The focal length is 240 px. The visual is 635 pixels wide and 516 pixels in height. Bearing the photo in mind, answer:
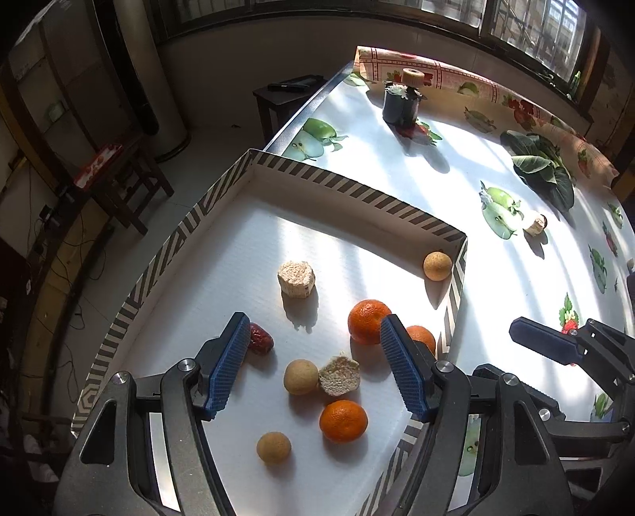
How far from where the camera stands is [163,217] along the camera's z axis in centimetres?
121.0

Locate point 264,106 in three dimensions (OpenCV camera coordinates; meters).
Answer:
(-0.247, -0.756, 1.023)

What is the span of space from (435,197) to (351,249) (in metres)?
0.130

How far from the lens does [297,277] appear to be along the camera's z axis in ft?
0.591

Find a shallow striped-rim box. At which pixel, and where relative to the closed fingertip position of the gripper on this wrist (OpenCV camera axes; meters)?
(357, 187), offset (0.038, -0.098, 0.075)

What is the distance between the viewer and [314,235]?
219 mm

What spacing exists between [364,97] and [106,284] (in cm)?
148.4

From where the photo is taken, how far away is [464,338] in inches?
7.04

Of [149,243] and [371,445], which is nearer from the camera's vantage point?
[371,445]

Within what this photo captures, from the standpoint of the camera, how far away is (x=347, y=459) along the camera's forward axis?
132mm

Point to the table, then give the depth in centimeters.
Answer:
(457, 191), 25.8 centimeters

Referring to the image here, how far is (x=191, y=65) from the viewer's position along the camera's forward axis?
107.8 centimetres

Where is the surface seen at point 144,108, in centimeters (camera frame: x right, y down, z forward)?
(-110.2, -98.2, 107.1)

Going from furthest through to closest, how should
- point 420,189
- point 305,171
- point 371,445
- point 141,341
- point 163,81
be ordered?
1. point 163,81
2. point 420,189
3. point 305,171
4. point 141,341
5. point 371,445

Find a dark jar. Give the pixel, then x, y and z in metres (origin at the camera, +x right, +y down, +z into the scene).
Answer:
[401,103], at (0.126, -0.225, 0.285)

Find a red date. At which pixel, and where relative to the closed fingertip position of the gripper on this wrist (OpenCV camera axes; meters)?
(261, 338), offset (-0.037, 0.021, 0.031)

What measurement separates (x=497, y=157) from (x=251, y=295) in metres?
0.420

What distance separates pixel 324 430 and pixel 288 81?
1.321m

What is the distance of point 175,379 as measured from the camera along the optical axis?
6.4cm

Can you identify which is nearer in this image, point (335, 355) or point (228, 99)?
point (335, 355)

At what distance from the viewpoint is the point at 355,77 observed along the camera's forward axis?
0.395 m
